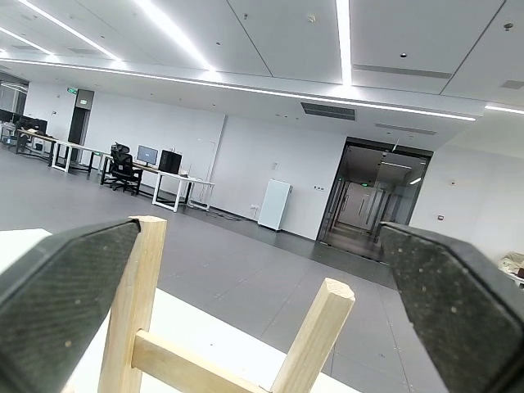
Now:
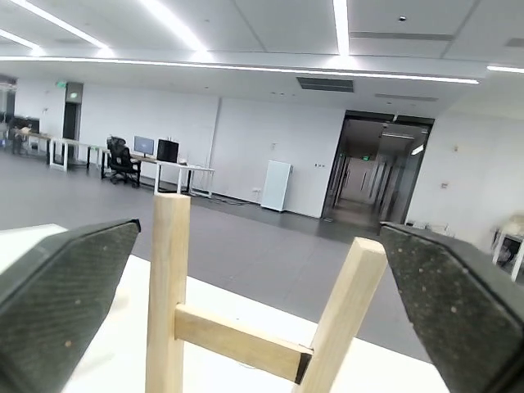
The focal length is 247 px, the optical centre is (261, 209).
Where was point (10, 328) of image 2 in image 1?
on the gripper
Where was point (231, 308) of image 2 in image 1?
[209, 331]
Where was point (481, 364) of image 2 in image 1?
on the gripper
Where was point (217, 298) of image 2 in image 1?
[196, 319]
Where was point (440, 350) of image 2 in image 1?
on the gripper
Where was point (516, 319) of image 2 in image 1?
on the gripper
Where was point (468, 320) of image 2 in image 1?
on the gripper
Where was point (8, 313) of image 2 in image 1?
on the gripper
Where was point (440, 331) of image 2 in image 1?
on the gripper
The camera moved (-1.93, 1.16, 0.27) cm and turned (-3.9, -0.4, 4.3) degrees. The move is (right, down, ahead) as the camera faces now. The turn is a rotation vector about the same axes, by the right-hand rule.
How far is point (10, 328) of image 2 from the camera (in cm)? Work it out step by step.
Match in image 1: it moves with the camera, so can't triangulate
Depth by eye ≈ 4.5 cm
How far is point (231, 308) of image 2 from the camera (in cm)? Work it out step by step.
Match in image 1: (209, 331)
Lens distortion: small
Without the rotation = (209, 331) rotated by (3.9, 0.4, -4.3) degrees = (221, 314)
Shift in x = 221 - 231 = -10 px
Pixels from centre = 221 - 261 = -40 px
Depth = (focal length * move right - pixels from centre * move ahead) / shift = (247 * (-1.93) - (-40) * 0.27) / (-10) = (-476.71 - (-10.8)) / (-10) = -465.91 / (-10) = 46.6 cm
